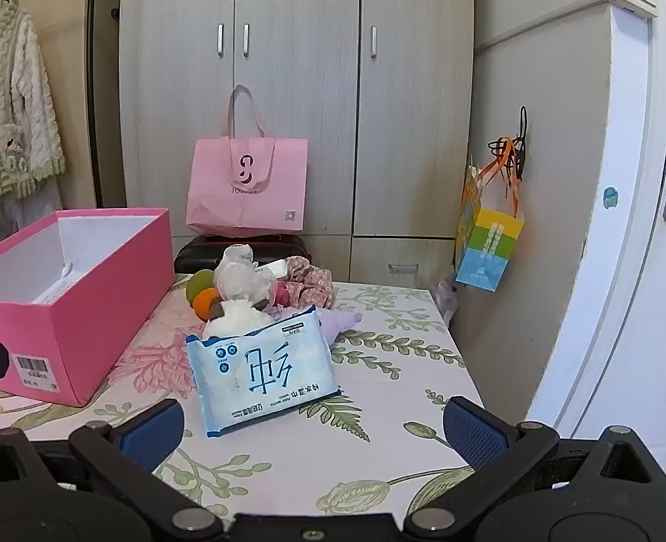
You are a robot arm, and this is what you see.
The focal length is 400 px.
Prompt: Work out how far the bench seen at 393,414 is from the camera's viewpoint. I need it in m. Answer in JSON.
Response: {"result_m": 0.346}

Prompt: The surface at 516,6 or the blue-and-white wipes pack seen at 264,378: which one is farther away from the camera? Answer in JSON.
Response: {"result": "surface at 516,6"}

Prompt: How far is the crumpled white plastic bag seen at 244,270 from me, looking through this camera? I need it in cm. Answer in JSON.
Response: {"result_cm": 41.3}

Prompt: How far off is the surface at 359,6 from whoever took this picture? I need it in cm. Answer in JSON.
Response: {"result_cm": 98.9}

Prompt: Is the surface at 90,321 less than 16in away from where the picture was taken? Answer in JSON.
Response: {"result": true}

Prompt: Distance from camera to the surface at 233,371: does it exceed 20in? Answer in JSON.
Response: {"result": false}

